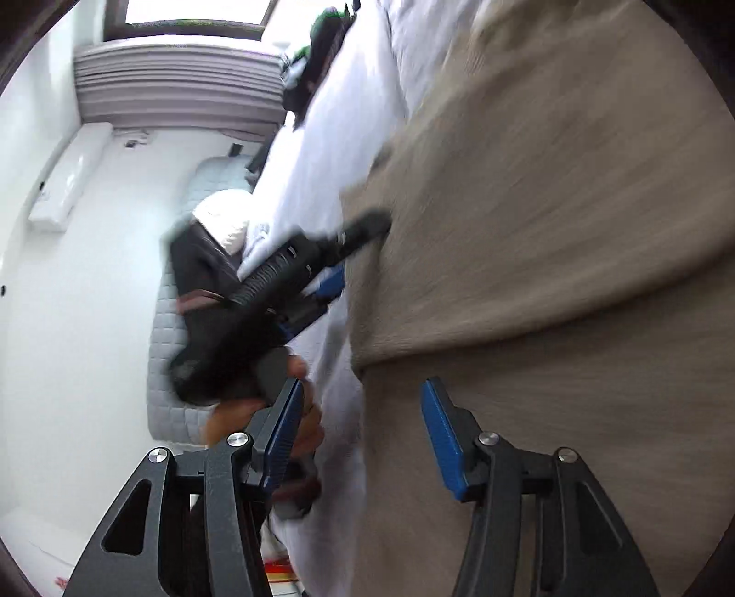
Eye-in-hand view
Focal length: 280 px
point (206, 197) depth value: 49.3 inches
point (323, 181) distance from viewpoint: 12.2 inches
distance from point (170, 137) to point (500, 411): 94.9 inches
range delta point (355, 328) minus point (220, 395): 1.5 inches
point (270, 89) depth from viewpoint: 51.6 inches
point (500, 411) observed depth: 3.6 inches
point (170, 137) range from camera: 56.6 inches
